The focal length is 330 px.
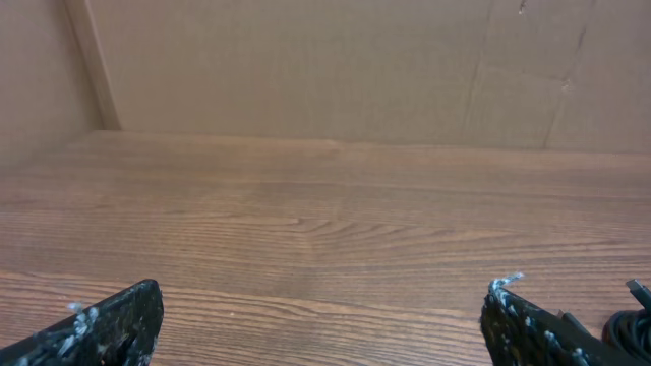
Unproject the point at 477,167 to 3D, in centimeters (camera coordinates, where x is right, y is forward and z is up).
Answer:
(24.1, 52.7, 2.6)

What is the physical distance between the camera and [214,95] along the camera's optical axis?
0.617 meters

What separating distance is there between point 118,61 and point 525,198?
2.371 feet

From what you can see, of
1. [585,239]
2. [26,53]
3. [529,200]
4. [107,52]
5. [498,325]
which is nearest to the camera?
[498,325]

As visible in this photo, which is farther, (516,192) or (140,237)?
(516,192)

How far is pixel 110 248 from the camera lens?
363 mm

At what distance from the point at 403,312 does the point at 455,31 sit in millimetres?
443

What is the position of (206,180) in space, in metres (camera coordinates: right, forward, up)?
(-0.178, 0.492, 0.005)

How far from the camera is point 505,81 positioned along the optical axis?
54.5cm

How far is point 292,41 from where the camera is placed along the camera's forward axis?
1.820 ft

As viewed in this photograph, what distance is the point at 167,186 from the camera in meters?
0.478

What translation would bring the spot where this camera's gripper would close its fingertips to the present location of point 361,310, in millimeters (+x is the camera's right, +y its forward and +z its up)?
(32, 197, -79)

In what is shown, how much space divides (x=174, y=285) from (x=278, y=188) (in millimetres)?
195

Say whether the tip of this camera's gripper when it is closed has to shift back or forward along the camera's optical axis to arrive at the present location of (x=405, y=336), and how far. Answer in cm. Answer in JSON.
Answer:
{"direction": "forward", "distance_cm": 17.5}

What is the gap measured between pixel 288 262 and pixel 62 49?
0.601 meters

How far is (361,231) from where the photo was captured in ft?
1.271

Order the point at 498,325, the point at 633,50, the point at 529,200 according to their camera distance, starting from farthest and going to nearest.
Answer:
1. the point at 633,50
2. the point at 529,200
3. the point at 498,325

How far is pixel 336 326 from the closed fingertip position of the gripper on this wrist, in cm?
20.3

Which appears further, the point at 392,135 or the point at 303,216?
the point at 392,135

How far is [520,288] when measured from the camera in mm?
312

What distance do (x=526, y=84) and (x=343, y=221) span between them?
0.400 meters

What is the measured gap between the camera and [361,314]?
288mm

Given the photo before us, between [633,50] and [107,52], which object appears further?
[107,52]

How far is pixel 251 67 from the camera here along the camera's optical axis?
585 millimetres

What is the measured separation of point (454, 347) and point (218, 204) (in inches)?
12.56

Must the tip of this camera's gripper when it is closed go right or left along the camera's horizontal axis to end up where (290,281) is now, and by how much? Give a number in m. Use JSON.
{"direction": "left", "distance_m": 0.034}

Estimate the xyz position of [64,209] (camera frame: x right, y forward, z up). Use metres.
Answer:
(-0.343, 0.428, -0.034)
